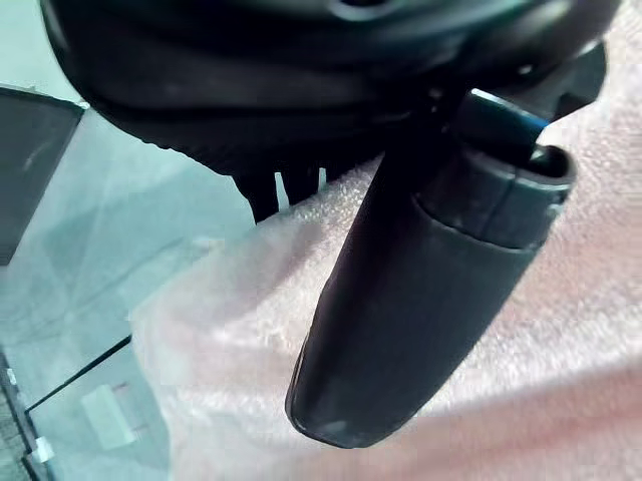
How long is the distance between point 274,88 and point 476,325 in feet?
0.19

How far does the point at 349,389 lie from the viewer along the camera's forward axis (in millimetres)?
71

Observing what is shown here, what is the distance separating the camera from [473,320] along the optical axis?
0.197ft

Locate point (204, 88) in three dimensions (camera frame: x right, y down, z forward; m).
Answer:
(-0.021, -0.027, 0.050)

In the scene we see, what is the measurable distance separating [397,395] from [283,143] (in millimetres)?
65

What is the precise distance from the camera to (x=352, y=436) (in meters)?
0.08

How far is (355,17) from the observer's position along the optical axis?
4.0 cm

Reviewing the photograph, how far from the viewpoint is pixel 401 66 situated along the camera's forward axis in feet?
0.15

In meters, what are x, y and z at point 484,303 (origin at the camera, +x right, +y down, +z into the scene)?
(0.029, 0.010, 0.058)

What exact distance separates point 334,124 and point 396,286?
0.114 feet

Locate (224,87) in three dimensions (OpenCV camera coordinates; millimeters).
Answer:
(-18, -27, 50)

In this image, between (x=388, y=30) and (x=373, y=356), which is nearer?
(x=388, y=30)

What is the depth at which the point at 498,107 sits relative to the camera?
0.155ft

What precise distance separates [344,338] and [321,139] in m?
0.04

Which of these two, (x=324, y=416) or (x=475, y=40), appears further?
(x=324, y=416)

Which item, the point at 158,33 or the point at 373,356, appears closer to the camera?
the point at 158,33

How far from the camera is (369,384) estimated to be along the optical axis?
0.07m

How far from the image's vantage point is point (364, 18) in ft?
0.13

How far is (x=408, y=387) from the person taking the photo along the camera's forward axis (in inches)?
2.79

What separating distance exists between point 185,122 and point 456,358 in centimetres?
7.5
